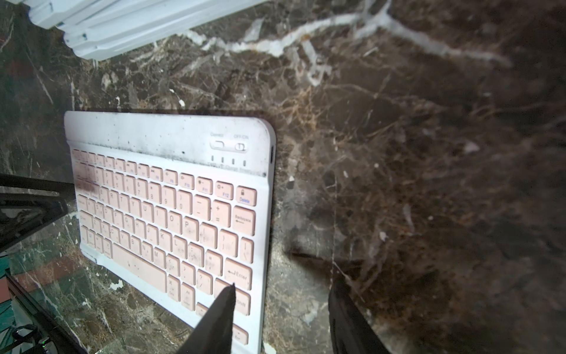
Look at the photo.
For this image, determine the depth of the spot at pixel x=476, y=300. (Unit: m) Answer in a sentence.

From the viewpoint of this photo, the spot at pixel x=476, y=300 is 0.076 meters away.

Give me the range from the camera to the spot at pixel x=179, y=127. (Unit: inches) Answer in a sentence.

Along the camera's viewing axis, the spot at pixel x=179, y=127 is 5.2 inches out.

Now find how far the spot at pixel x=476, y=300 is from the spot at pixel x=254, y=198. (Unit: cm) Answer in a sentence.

Going straight from the spot at pixel x=254, y=198 to the spot at pixel x=476, y=300 covers 10.2 centimeters.

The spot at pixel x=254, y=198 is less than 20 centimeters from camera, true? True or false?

true

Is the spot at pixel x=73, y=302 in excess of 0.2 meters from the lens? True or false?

true

